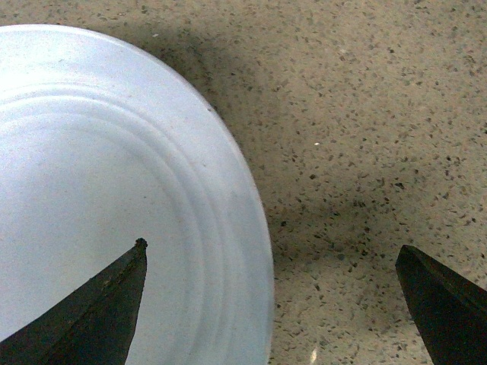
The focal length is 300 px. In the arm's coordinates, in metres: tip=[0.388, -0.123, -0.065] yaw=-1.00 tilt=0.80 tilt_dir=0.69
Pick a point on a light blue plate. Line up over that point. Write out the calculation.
Light blue plate: at (115, 190)
Going straight down, the gripper lands at: (268, 255)
Offset right in the picture ~ -0.068 m
Offset up in the picture ~ 0.027 m
Picture right, in the arm's axes = (cos(yaw), sin(yaw)) = (cos(-1.00), sin(-1.00)) = (0.540, -0.841)
Picture up, in the arm's axes = (-sin(yaw), cos(yaw)) = (0.841, 0.540)
Move = offset right * picture right + offset up * picture up = -0.068 * (0.540, -0.841) + 0.027 * (0.841, 0.540) = (-0.014, 0.072) m
Goal = tip + move = (0.388, -0.123) + (-0.014, 0.072) = (0.374, -0.051) m
Distance to move = sqrt((-0.014)**2 + 0.072**2) = 0.073 m
Already lined up (within 0.02 m)? 0.073 >= 0.02, so no
